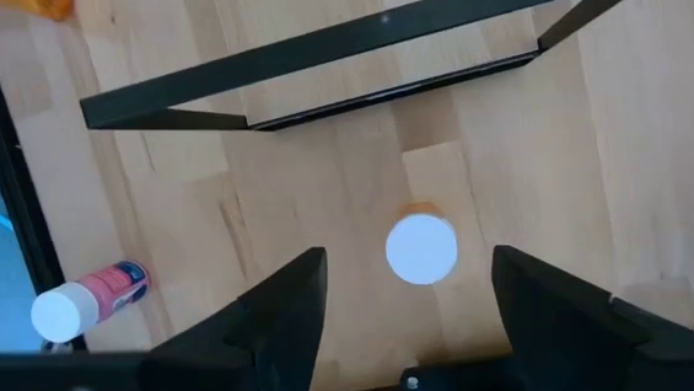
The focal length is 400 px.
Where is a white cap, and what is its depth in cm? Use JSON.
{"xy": [86, 301], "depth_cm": 28.7}
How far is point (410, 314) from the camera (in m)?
0.331
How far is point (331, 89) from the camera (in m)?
0.268
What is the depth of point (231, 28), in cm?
27.0
